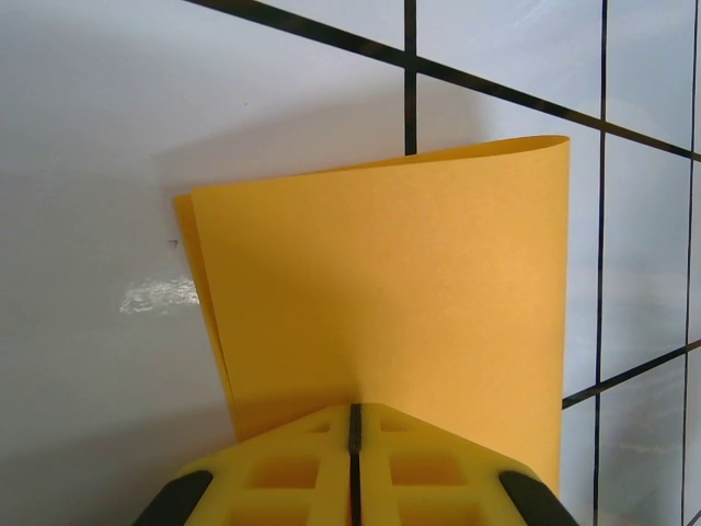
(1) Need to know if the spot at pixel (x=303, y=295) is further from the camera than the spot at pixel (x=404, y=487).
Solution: Yes
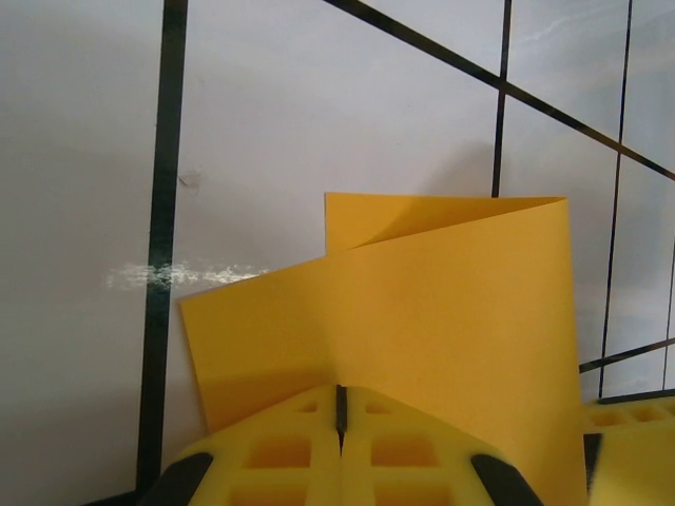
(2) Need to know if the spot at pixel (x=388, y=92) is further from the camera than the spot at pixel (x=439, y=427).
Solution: Yes
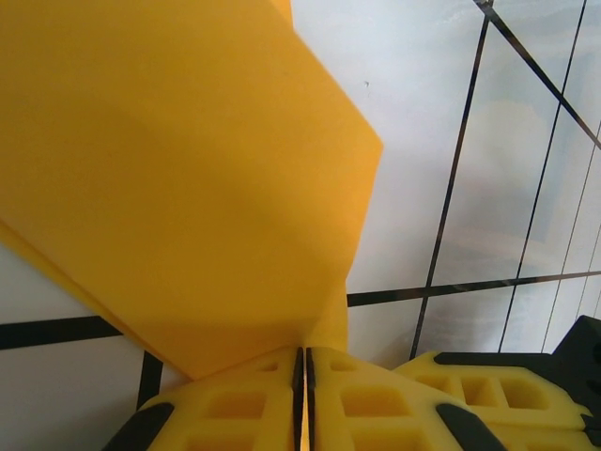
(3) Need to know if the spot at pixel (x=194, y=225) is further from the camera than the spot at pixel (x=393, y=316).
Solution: No
